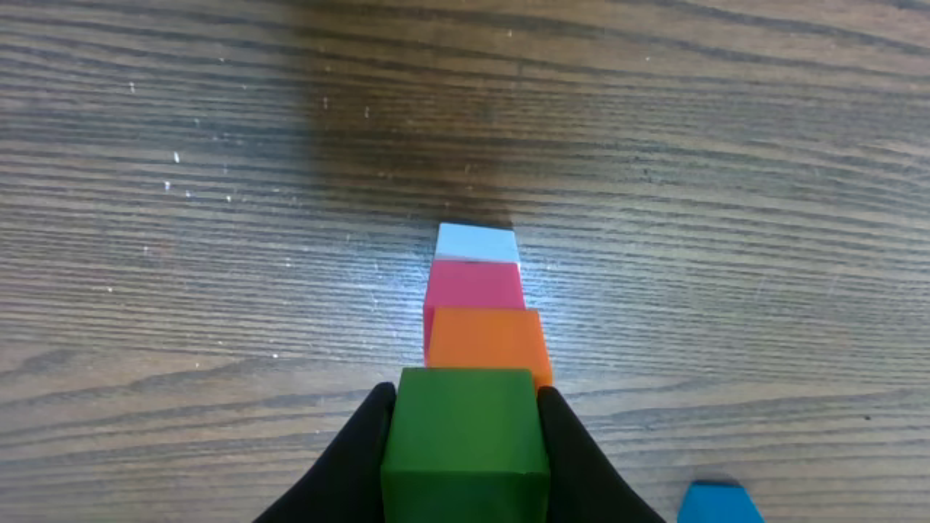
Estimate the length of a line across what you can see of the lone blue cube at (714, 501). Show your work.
Real span ≈ 2.9 cm
Edges: (682, 501), (751, 501)
Apparent span = 751 − 682 = 69 px
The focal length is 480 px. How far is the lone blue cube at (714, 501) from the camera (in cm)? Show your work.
Distance from the camera = focal length × real span ÷ apparent span = 480 × 2.9 ÷ 69 = 20.2 cm
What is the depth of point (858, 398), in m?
0.192
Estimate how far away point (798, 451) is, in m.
0.205
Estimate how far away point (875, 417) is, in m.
0.196
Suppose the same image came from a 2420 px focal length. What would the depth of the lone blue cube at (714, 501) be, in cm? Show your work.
Distance from the camera = focal length × real span ÷ apparent span = 2420 × 2.9 ÷ 69 = 101.7 cm
